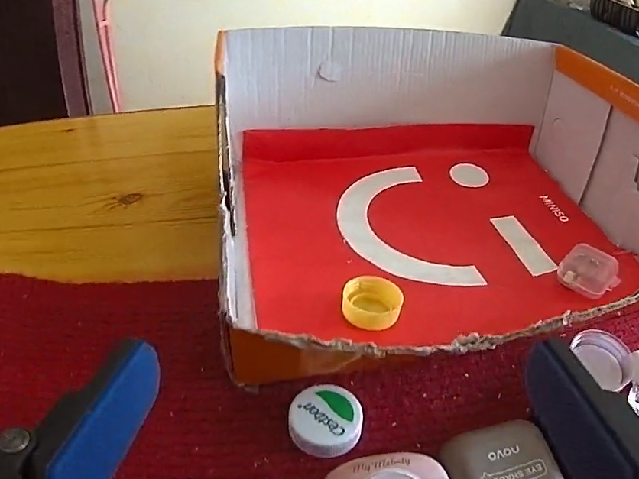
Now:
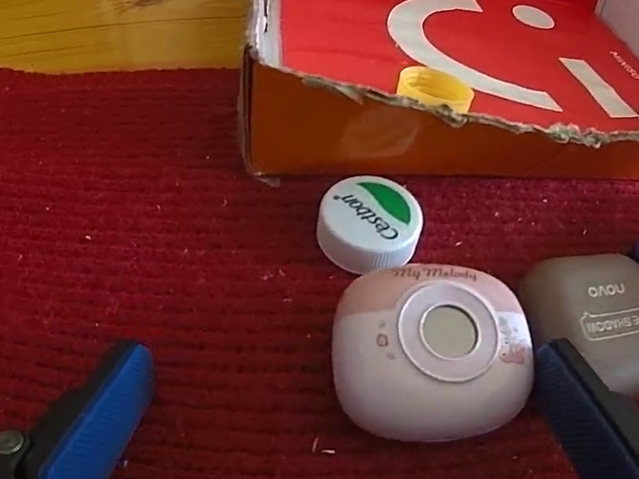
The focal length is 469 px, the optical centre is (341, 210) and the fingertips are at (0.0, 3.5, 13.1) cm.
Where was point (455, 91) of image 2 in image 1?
[387, 300]
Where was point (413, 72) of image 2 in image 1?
[354, 285]
